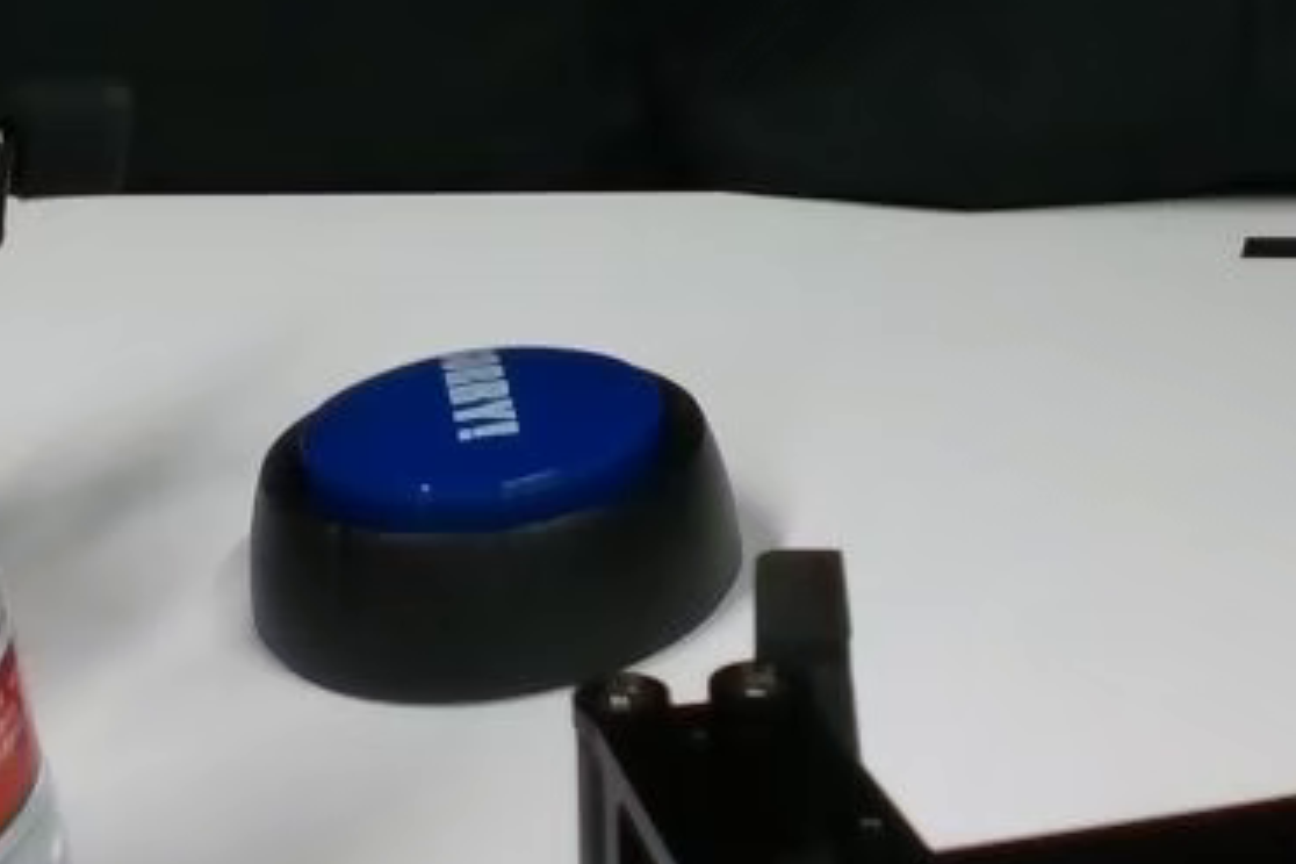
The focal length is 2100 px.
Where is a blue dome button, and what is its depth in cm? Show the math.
Position in the image: (492, 437)
Endpoints: (301, 440), (660, 440)
Size in pixels = 660 - 301 = 359 px
Real size ≈ 6.3 cm
Depth = focal length * real size / size in pixels = 2100 * 6.3 / 359 = 36.9 cm
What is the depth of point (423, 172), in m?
0.627
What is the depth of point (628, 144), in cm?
62.5
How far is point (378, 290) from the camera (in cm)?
54.5
